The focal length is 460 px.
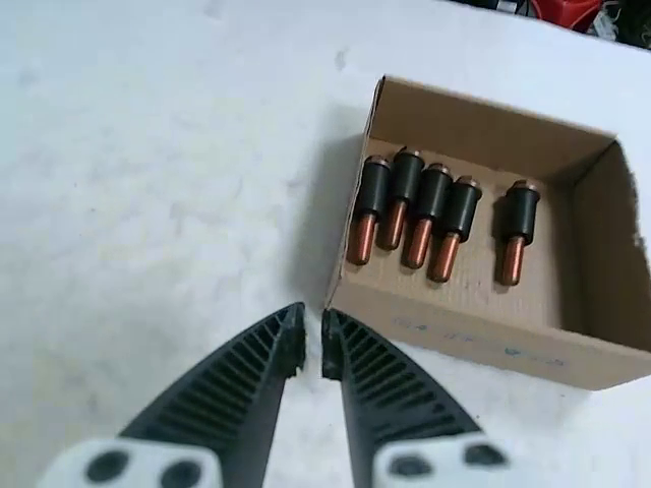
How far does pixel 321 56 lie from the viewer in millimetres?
358

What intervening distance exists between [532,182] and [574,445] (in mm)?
168

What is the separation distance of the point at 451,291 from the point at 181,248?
0.15 meters

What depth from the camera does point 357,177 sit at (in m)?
0.24

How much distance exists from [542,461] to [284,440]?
0.12 metres

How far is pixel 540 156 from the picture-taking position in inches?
11.87

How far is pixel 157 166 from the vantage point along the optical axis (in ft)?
0.92

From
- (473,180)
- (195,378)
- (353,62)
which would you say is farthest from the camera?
(353,62)

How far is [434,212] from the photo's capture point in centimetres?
27.1

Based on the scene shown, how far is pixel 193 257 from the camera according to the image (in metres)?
0.25

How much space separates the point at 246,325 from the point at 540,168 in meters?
0.22

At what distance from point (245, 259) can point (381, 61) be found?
0.686 ft

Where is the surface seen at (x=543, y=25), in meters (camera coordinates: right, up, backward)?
(0.194, 0.204, -0.430)

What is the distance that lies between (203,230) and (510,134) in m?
0.20

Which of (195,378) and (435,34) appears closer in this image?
(195,378)

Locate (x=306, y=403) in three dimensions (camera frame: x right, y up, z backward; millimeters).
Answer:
(-14, -76, -219)

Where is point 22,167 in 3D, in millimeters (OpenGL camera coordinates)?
(-180, 45, -265)

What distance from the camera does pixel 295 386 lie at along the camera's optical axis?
0.730ft

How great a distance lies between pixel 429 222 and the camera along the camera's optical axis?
271 mm

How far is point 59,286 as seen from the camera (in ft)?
0.76

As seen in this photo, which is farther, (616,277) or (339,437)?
(616,277)

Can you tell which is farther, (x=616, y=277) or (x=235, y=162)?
(x=235, y=162)

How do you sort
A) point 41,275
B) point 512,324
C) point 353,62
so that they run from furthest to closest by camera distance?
point 353,62
point 41,275
point 512,324
